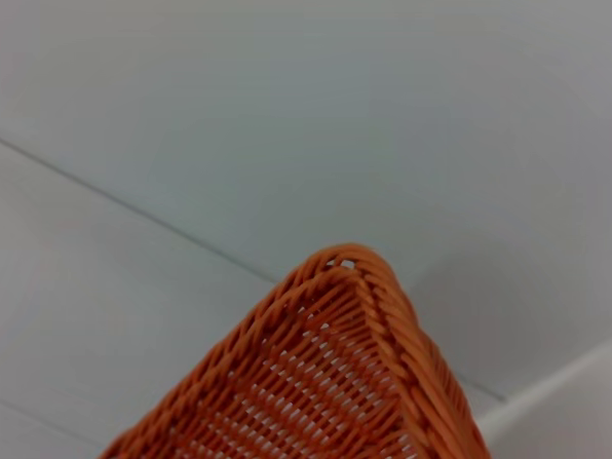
> Pixel x=348, y=218 — depth in meters? Just the number.
0.353
> Distance, pixel x=556, y=246 to pixel x=384, y=9 in meters? Just the number.
0.156
> what depth is pixel x=225, y=271 at
Use meters. Just the number.
0.412
> Pixel x=483, y=88 vs pixel x=556, y=246: is the first one farther from the camera?
no
> does pixel x=585, y=72 sit further than 0.16 meters away from the lens
yes
> Report the depth value at pixel x=396, y=14. Use meters. Just the number.
0.264
